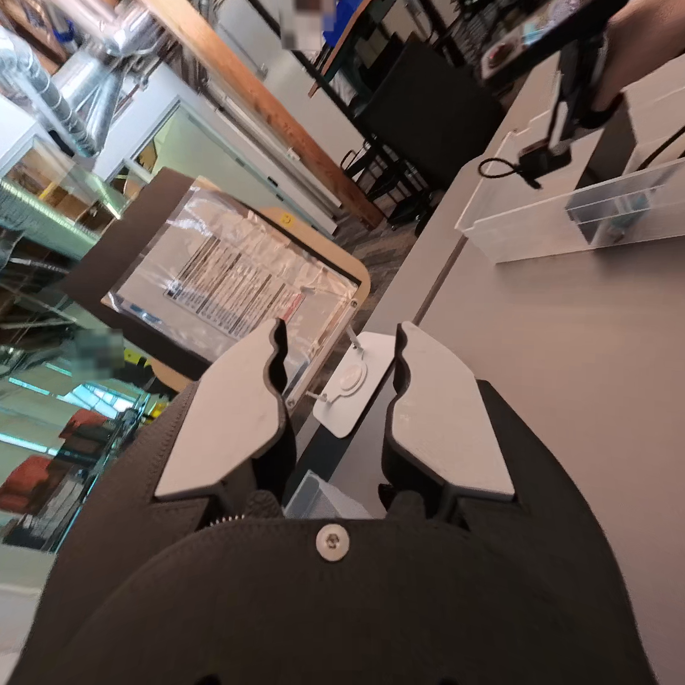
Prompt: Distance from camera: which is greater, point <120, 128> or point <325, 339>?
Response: Point <120, 128>

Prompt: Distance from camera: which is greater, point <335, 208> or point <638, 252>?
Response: Point <335, 208>

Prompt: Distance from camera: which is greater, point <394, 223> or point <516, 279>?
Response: Point <394, 223>

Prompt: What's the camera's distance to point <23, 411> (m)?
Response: Approximately 4.5m

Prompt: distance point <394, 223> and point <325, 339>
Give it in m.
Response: Approximately 2.5m

